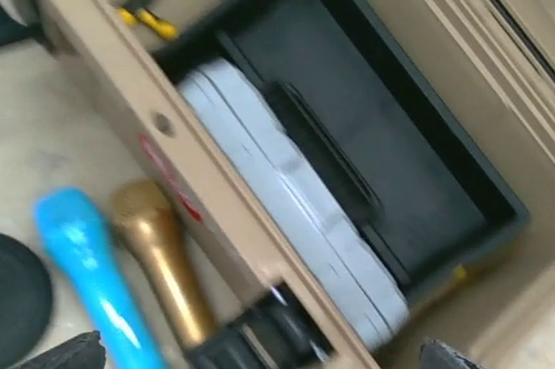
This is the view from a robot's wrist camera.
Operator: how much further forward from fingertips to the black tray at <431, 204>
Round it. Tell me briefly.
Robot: Estimated 0.26 m.
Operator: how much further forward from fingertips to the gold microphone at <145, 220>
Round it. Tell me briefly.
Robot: Estimated 0.21 m.
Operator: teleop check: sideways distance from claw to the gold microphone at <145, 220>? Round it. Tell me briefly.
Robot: Probably 0.10 m left.
